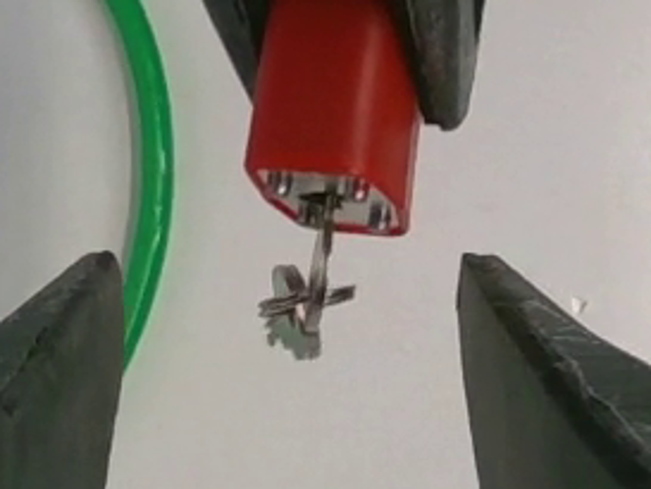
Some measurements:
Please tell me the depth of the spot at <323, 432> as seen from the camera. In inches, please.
Approx. 14.0 inches
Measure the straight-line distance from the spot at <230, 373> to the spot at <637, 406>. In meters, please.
Approx. 0.276 meters
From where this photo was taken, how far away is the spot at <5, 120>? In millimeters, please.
Approx. 374 millimeters
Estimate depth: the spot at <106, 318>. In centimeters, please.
Approx. 13.4 centimeters
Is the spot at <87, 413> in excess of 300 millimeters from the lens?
Nope
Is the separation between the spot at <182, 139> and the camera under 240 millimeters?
Nope
